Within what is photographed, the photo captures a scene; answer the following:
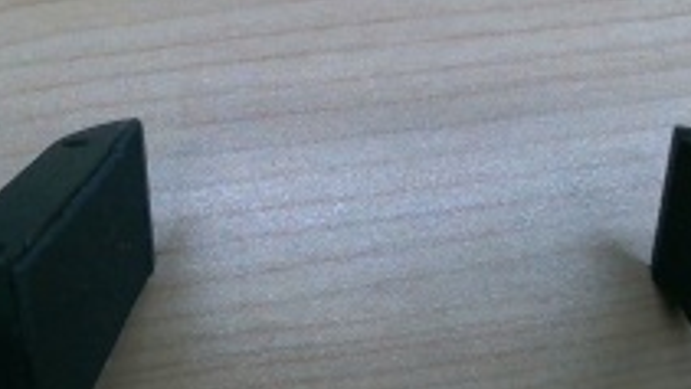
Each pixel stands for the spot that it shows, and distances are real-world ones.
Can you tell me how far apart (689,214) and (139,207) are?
67mm

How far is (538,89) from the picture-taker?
12.0cm

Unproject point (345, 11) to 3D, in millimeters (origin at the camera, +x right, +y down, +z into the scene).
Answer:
(0, -33, 125)

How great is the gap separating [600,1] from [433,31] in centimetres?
3.2

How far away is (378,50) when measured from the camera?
4.82 inches

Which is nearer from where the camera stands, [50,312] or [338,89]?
[50,312]

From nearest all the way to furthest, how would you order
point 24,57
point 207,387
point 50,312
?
point 50,312 → point 207,387 → point 24,57

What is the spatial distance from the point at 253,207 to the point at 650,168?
63 mm

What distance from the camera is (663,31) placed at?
125 mm

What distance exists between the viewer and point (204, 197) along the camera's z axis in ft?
0.366

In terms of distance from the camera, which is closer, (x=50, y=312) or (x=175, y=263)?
(x=50, y=312)

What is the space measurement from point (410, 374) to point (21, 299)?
57 mm

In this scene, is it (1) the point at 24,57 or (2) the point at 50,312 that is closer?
(2) the point at 50,312

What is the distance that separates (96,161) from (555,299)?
0.067 m

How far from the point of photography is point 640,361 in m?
0.103

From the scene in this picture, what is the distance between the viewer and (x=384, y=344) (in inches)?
4.06

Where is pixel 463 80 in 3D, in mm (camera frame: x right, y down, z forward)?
(20, -20, 120)

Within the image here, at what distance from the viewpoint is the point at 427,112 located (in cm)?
11.8

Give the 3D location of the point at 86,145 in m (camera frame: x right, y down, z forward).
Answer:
(-0.030, -0.006, 0.082)

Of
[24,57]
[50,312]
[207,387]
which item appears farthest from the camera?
[24,57]

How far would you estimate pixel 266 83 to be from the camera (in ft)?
0.393

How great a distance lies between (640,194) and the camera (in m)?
0.113
